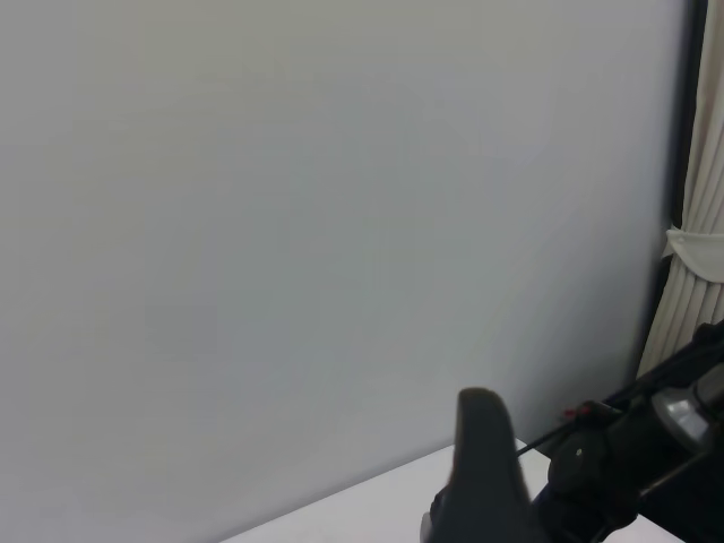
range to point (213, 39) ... 683 mm
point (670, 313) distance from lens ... 1414 mm
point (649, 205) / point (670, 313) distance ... 265 mm
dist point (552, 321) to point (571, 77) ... 428 mm
